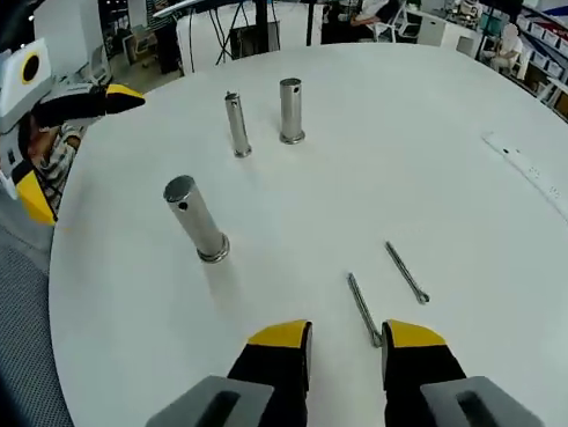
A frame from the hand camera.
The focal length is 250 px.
From the camera's point of view, which is nearer: the spot at [375, 313] or the spot at [174, 67]?
a) the spot at [174, 67] b) the spot at [375, 313]
b
What's the z-distance of the spot at [449, 122] from the camera?
a) 17.3 cm b) 26.7 cm c) 41.0 cm d) 63.2 cm
b
How far does the camera sit from the spot at [300, 336]?
a) 9.3 cm b) 18.9 cm c) 26.9 cm d) 13.2 cm
a
Compared with the spot at [391, 182], is the spot at [479, 294] farther from the camera?
a) Yes b) No
b
Tell me the distance from the viewpoint to the spot at [164, 285].
a) 16.1 cm b) 29.8 cm
a
How much distance lies between the spot at [174, 67] and the spot at [164, 285], point to point?
a) 713.7 cm b) 355.6 cm
b
Give me the direct distance from the spot at [300, 336] to the spot at [449, 122].
a) 141.3 cm b) 33.4 cm c) 68.7 cm
b
